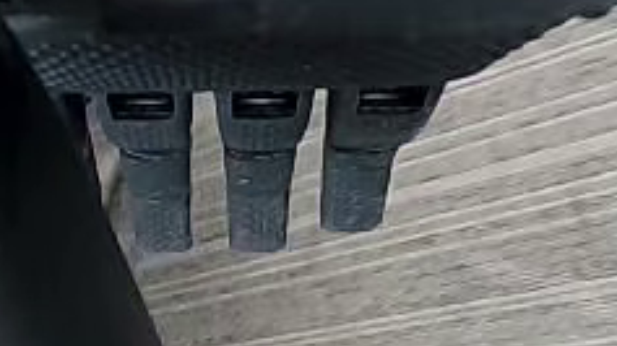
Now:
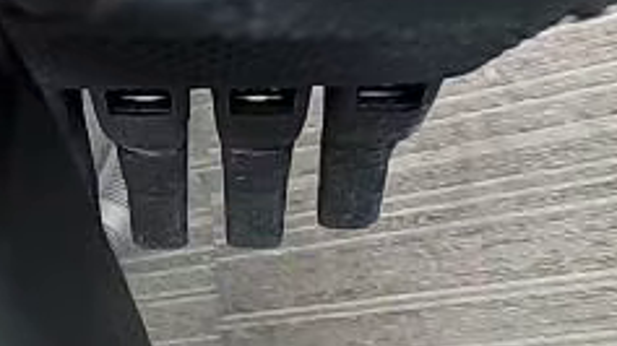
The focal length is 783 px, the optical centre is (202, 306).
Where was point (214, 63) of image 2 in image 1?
on the gripper
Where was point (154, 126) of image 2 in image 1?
on the gripper
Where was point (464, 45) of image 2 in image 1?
on the gripper
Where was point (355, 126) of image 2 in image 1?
on the gripper
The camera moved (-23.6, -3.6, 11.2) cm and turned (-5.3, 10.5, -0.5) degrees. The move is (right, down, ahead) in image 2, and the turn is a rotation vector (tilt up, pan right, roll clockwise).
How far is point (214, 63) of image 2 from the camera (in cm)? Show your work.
Match in image 1: it moves with the camera, so can't triangulate
Depth by eye ~ 8.9 cm
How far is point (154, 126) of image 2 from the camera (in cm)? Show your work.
Match in image 1: it moves with the camera, so can't triangulate
Depth by eye ~ 12.3 cm
